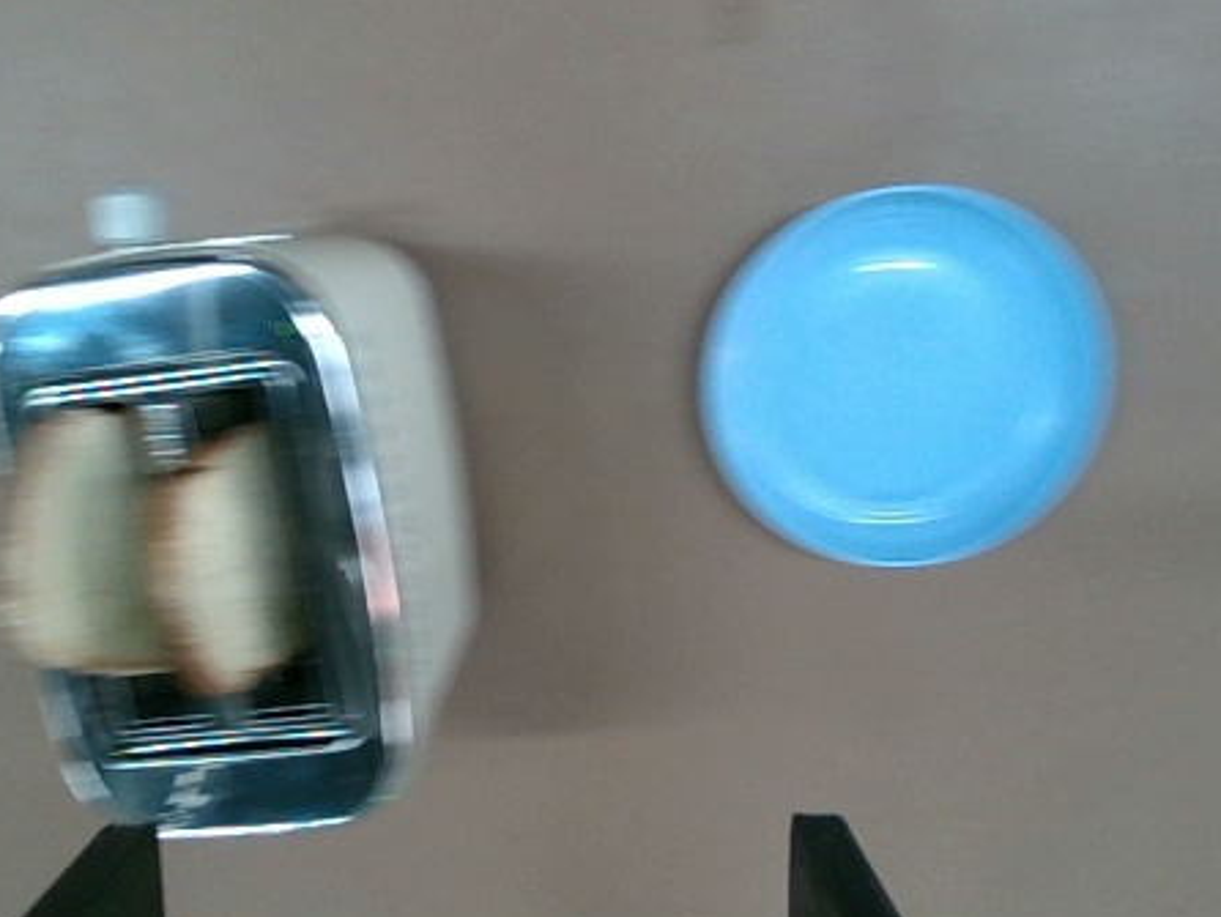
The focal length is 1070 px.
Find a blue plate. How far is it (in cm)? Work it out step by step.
Pixel: (910, 379)
Edge pixels: (906, 187), (906, 565)
Apparent size = 565 - 187 = 378 px
Real size ≈ 19.8 cm
Distance = focal length × real size / apparent size = 1070 × 19.8 / 378 = 56.0 cm
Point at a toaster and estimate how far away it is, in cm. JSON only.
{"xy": [403, 485], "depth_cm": 46.3}
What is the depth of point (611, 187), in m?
0.556
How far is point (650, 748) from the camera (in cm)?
62.3
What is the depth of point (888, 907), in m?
0.124
